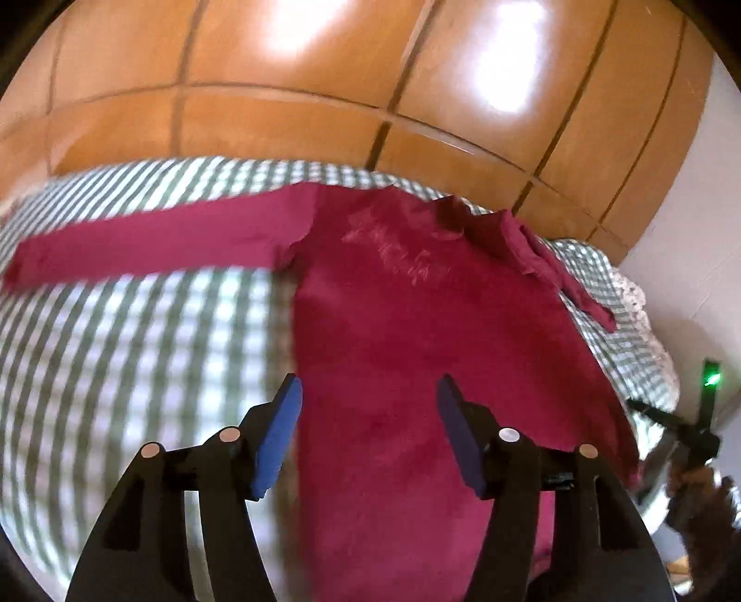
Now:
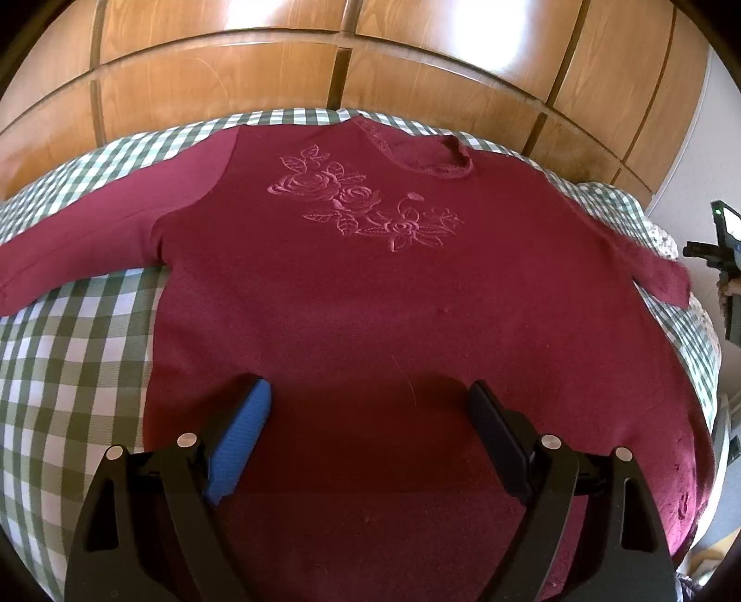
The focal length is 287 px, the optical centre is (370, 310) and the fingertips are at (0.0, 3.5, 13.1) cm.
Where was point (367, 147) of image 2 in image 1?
[400, 217]
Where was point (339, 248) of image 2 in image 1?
[382, 284]
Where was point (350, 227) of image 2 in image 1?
[390, 271]
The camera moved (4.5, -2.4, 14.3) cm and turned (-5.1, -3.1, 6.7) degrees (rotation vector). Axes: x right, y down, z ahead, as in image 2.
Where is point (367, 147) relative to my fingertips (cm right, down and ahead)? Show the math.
Same point in image 1: (400, 217)
Lens distortion: large, but it has little effect on this depth
With the camera's turn undone = (400, 217) rotated by (5.1, 3.1, -6.7) degrees = (404, 183)
Disparity in x = 404 - 367 = 37 px
Pixels from centre = 404 - 370 = 34 px
Depth = (focal length · move right - pixels from centre · move ahead) / disparity = (287 · 4.5 - 34 · 14.3) / 37 = (1291.5 - 486.2) / 37 = 805.3 / 37 = 21.8 cm
Right of the camera ≈ -0.2 cm
Down from the camera ≈ -14.0 cm
Offset = (right, down, depth) - fingertips = (-0.2, -14.0, 21.8) - (0.0, 3.5, 13.1) = (-0.2, -17.5, 8.7) cm
Would the fingertips close on that exact spot? no
